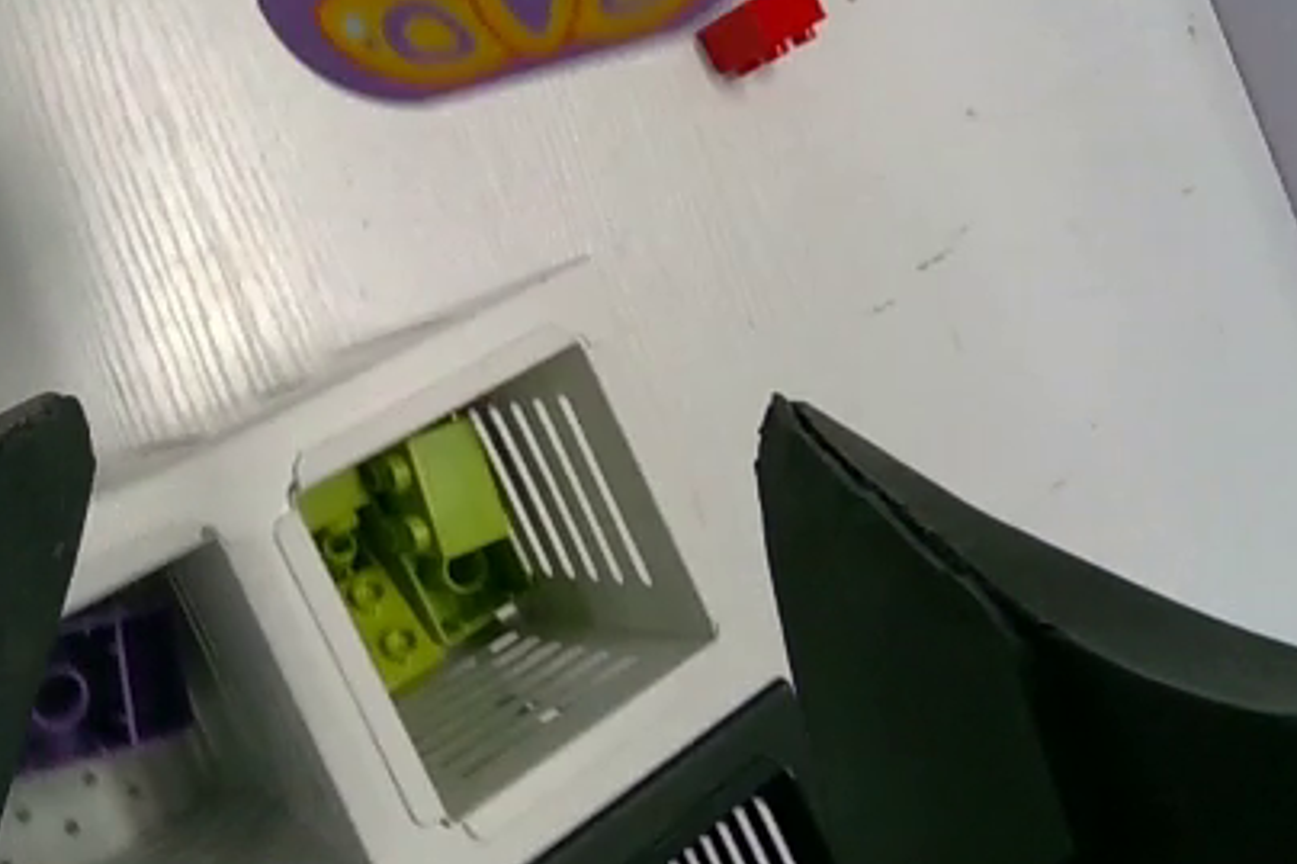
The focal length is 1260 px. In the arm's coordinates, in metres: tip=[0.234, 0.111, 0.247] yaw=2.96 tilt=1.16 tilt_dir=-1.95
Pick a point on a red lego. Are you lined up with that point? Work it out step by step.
Red lego: at (778, 20)
Spot straight below the gripper: (212, 483)
Offset right in the picture ≈ 0.215 m
Offset up in the picture ≈ 0.179 m
Picture right, in the arm's axes = (cos(yaw), sin(yaw)) = (cos(2.96), sin(2.96)) = (-0.984, 0.181)
Picture up, in the arm's axes = (-sin(yaw), cos(yaw)) = (-0.181, -0.984)
Move = offset right × picture right + offset up × picture up = 0.215 × (-0.984, 0.181) + 0.179 × (-0.181, -0.984) = (-0.244, -0.137) m
New position = tip + move = (0.234, 0.111) + (-0.244, -0.137) = (-0.010, -0.026) m
Length of the move = √((-0.244)² + (-0.137)²) = 0.280 m
Lined up (within 0.02 m)? 0.280 ≥ 0.02, so no
